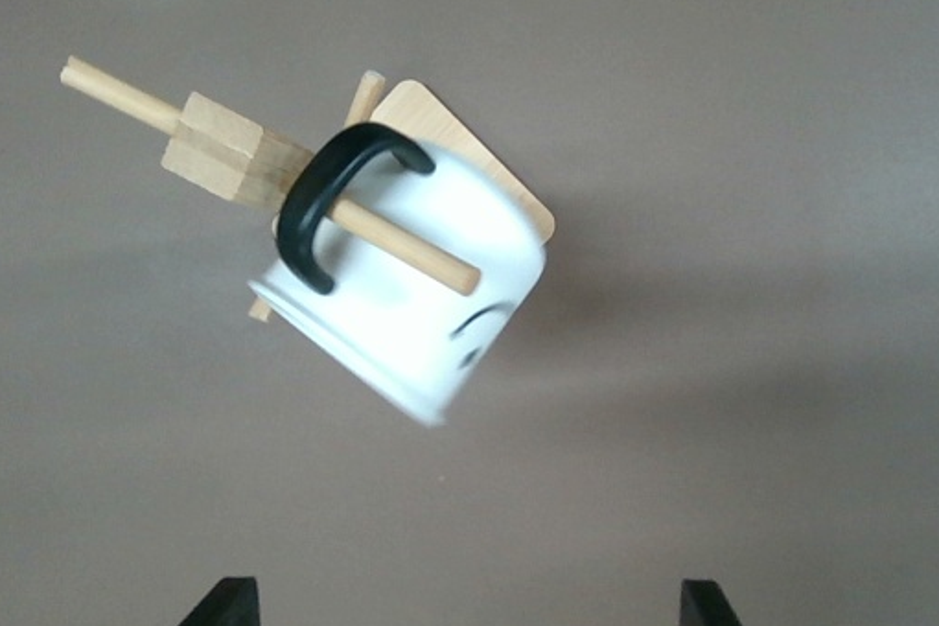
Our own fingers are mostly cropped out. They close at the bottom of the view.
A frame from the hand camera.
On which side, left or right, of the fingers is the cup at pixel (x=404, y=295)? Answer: left
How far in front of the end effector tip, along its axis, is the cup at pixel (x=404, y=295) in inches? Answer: 4.2
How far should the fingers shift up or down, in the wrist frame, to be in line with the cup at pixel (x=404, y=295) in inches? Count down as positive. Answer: -2.9
